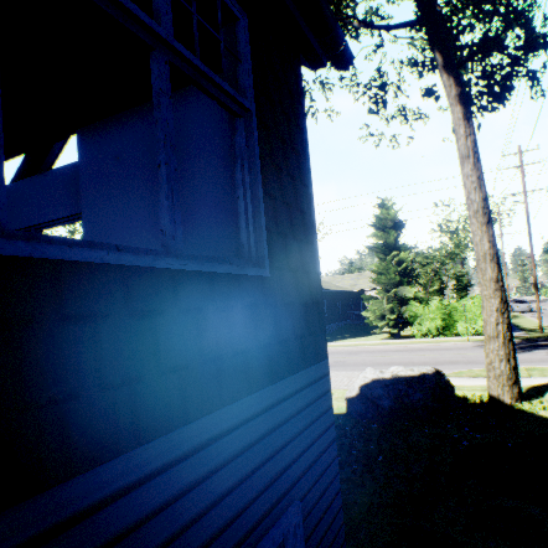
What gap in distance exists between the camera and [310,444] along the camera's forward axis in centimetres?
338

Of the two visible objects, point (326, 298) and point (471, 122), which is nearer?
point (471, 122)

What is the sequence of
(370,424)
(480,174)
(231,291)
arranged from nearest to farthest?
(231,291) < (370,424) < (480,174)

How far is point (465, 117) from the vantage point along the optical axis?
36.2 ft

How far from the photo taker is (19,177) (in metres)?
8.51

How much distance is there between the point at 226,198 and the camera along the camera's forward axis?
4.43 m

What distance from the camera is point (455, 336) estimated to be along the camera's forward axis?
27.6m

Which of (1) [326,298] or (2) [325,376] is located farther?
(1) [326,298]

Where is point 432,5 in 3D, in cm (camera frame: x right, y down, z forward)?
(425, -716, 1083)

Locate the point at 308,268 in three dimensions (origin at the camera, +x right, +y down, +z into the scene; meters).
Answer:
(0.33, -0.05, 3.81)

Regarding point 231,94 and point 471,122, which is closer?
point 231,94

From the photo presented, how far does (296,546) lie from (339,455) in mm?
5210

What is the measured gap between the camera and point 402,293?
28863mm

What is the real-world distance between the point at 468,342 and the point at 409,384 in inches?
608

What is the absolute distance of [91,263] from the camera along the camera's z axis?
163 cm

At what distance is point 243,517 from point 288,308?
1549 mm

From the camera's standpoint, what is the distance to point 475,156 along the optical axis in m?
10.9

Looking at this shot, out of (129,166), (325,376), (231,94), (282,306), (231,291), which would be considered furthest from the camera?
(129,166)

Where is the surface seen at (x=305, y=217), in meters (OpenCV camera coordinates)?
(0.32, -0.55, 3.91)

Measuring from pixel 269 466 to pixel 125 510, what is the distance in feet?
4.22

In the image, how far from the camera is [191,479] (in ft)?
6.53

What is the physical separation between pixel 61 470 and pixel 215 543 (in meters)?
1.11

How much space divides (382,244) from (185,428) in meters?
29.4
